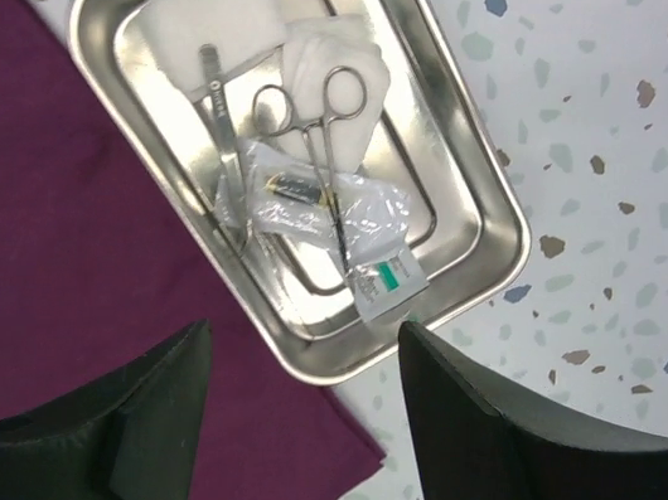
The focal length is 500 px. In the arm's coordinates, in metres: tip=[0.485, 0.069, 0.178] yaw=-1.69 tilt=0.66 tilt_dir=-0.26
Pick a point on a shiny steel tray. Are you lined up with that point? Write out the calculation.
Shiny steel tray: at (431, 146)
Where the gripper would land if it went straight down: (276, 245)
Offset right in the image ≈ 0.095 m
Offset up in the image ≈ 0.060 m
Image right, in the arm's axes = (cos(yaw), sin(yaw)) = (cos(-1.69), sin(-1.69)) = (-0.119, -0.993)
Image up, in the arm's axes = (-sin(yaw), cos(yaw)) = (0.993, -0.119)
Move = offset right × image right + offset up × image up = 0.095 × (-0.119, -0.993) + 0.060 × (0.993, -0.119) = (0.048, -0.101) m
Goal = tip + move = (0.485, 0.069) + (0.048, -0.101) = (0.533, -0.032) m
Distance to move = √(0.048² + (-0.101)²) = 0.112 m
Lined up (within 0.02 m)? 0.112 ≥ 0.02, so no
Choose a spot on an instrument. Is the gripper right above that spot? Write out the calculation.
Instrument: at (291, 124)
Where the gripper would land if it went straight down: (276, 245)
Offset right in the image ≈ 0.009 m
Offset up in the image ≈ 0.071 m
Image right, in the arm's axes = (cos(yaw), sin(yaw)) = (cos(-1.69), sin(-1.69)) = (-0.119, -0.993)
Image up, in the arm's axes = (-sin(yaw), cos(yaw)) = (0.993, -0.119)
Move = offset right × image right + offset up × image up = 0.009 × (-0.119, -0.993) + 0.071 × (0.993, -0.119) = (0.069, -0.017) m
Goal = tip + move = (0.485, 0.069) + (0.069, -0.017) = (0.554, 0.052) m
Distance to move = √(0.069² + (-0.017)²) = 0.071 m
Lined up (within 0.02 m)? 0.071 ≥ 0.02, so no
